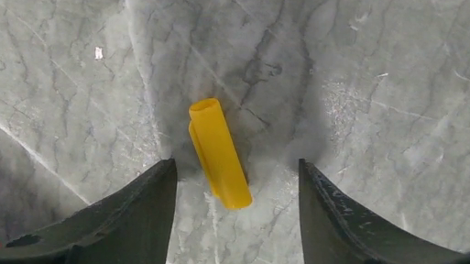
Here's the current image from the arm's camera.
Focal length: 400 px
The width of the yellow cap is 0.014 m.
The yellow cap has a depth from the camera of 0.138 m.
